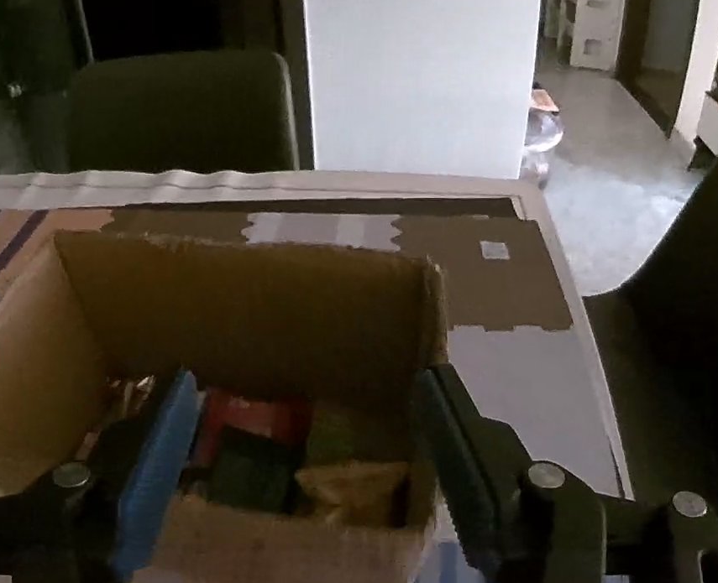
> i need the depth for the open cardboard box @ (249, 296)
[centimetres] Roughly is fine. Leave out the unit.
29
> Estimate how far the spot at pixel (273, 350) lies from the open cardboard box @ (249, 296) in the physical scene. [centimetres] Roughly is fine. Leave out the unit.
5
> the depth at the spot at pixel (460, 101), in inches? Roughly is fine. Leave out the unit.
52
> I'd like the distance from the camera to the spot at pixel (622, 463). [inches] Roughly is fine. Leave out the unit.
13
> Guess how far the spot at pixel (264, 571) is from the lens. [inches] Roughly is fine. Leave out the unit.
9
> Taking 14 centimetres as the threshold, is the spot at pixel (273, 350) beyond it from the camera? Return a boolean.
true
